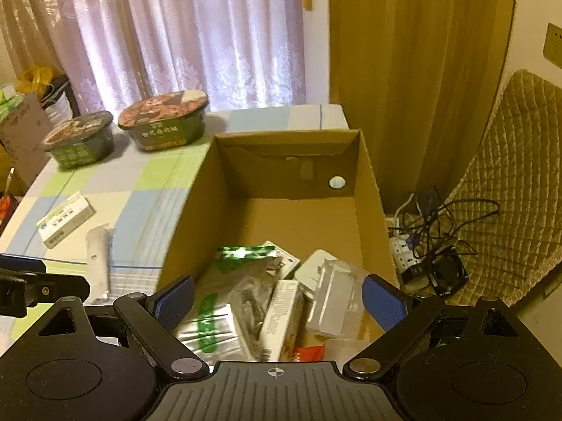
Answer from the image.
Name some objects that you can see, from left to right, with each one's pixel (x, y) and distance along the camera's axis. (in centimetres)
- small white box: [57, 225]; 47.7 cm
- instant food bowl: [81, 140]; 57.8 cm
- instant food bowl: [174, 119]; 58.5 cm
- small white box: [277, 334]; 29.4 cm
- brown cardboard box: [303, 193]; 49.5 cm
- small white box: [308, 274]; 37.1 cm
- red plastic packet: [313, 353]; 30.8 cm
- clear plastic container: [337, 311]; 32.6 cm
- white power strip: [404, 257]; 71.5 cm

